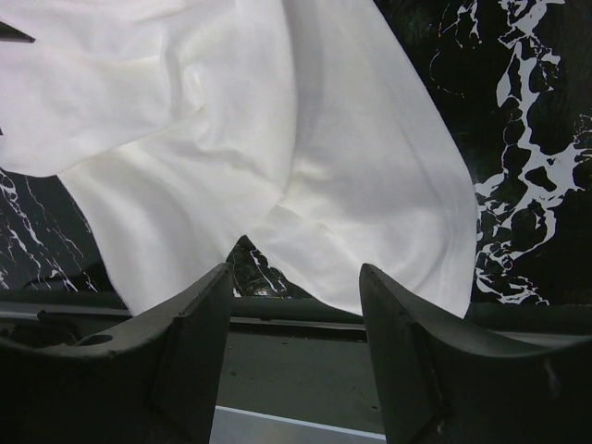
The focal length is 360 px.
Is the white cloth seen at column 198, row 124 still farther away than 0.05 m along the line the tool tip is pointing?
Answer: yes
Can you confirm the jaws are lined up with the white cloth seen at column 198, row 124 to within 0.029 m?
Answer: no
